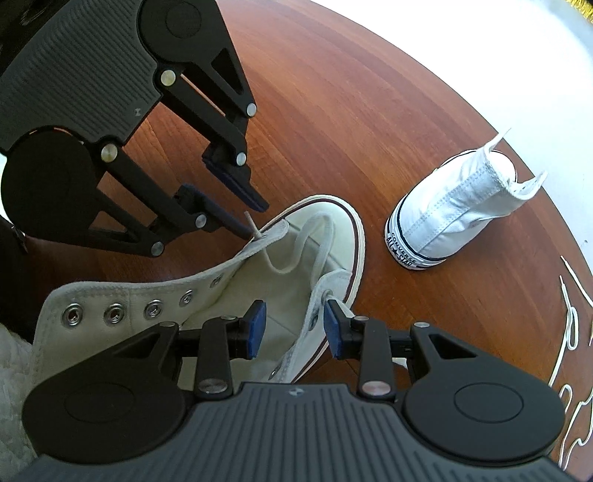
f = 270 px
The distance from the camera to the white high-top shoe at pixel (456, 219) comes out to 17.3 cm.
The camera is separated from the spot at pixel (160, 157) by 24.4 cm.
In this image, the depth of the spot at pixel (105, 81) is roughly 6.8 cm.
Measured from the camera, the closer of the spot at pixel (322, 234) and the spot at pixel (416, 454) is the spot at pixel (416, 454).
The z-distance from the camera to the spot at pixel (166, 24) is 7.5 cm.
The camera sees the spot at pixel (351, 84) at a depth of 34.2 cm.
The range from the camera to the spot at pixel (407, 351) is 9.0 cm.
